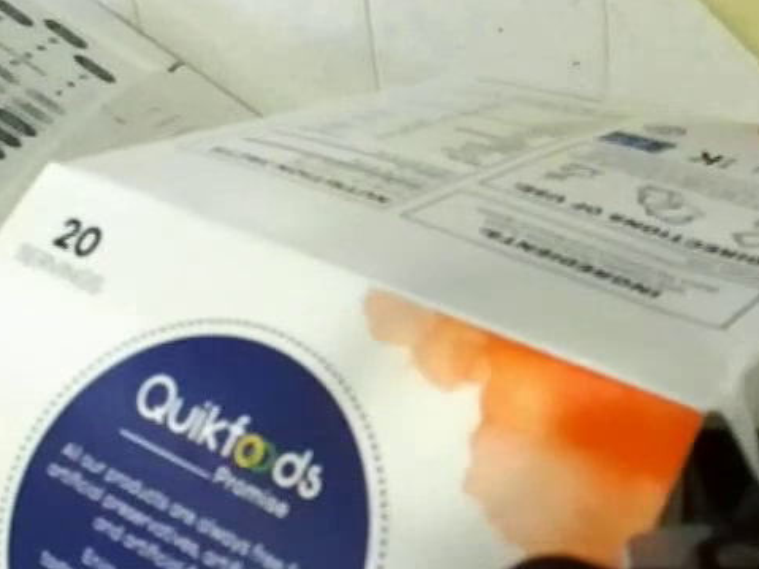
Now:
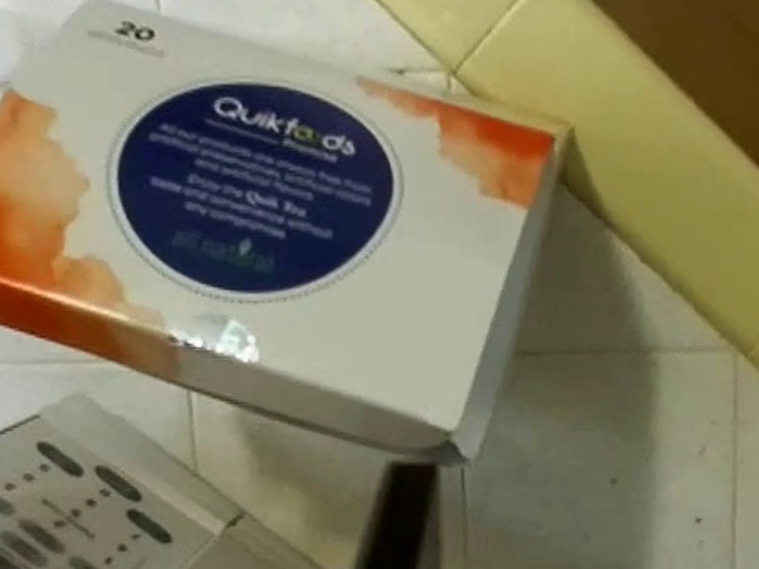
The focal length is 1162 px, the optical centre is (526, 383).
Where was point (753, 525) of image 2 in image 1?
[622, 66]
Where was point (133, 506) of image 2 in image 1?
[79, 52]
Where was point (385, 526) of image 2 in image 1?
on the gripper
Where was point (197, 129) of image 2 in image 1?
out of view
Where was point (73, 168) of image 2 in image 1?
out of view
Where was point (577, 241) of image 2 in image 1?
out of view
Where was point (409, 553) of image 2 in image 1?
on the gripper
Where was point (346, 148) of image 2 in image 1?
out of view
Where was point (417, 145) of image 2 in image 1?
out of view
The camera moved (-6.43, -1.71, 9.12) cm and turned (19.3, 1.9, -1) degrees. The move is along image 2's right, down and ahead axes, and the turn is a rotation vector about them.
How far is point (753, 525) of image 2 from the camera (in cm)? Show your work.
In image 1: (622, 66)
Lens distortion: small
Without the rotation = (622, 66) rotated by (-19.3, -1.9, 1) degrees = (582, 467)
Parallax in x = 582 - 753 = -171 px
Pixels from centre = 582 - 526 = 56 px
Depth = (focal length * move right - pixels from centre * move ahead) / parallax = (1162 * (-6.43) - 56 * 9.12) / (-171) = (-7471.66 - 510.72) / (-171) = -7982.38 / (-171) = 46.7 cm
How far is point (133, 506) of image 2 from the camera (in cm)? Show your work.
In image 1: (79, 52)
Lens distortion: small
Without the rotation = (79, 52) rotated by (-19.3, -1.9, 1) degrees = (54, 443)
Parallax in x = 54 - 133 = -79 px
Pixels from centre = 54 - 526 = -472 px
Depth = (focal length * move right - pixels from centre * move ahead) / parallax = (1162 * (-6.43) - (-472) * 9.12) / (-79) = (-7471.66 - (-4304.64)) / (-79) = -3167.02 / (-79) = 40.1 cm
